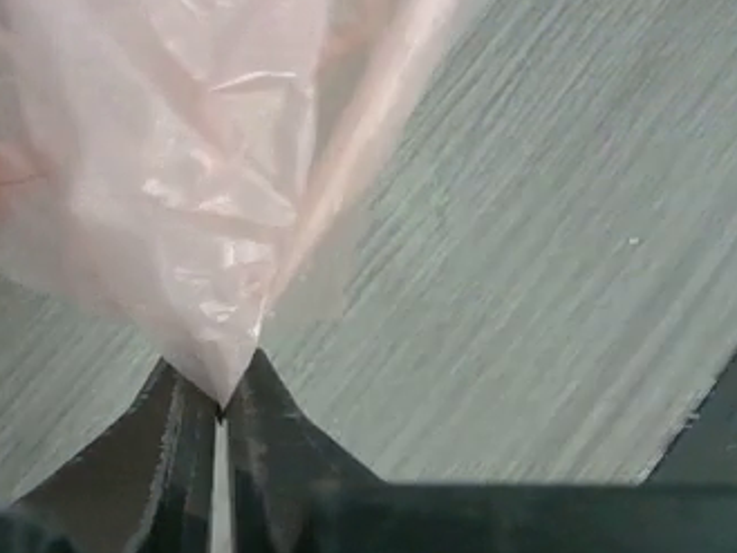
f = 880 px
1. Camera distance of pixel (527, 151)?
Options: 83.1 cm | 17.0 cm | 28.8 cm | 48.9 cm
28.8 cm
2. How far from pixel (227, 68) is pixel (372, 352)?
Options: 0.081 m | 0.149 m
0.149 m
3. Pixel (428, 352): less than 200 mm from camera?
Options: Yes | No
No
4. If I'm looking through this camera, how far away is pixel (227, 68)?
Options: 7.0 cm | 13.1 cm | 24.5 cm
13.1 cm
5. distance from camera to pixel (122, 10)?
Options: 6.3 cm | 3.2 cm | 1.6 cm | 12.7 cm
12.7 cm
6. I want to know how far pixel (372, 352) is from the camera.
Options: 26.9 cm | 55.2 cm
26.9 cm
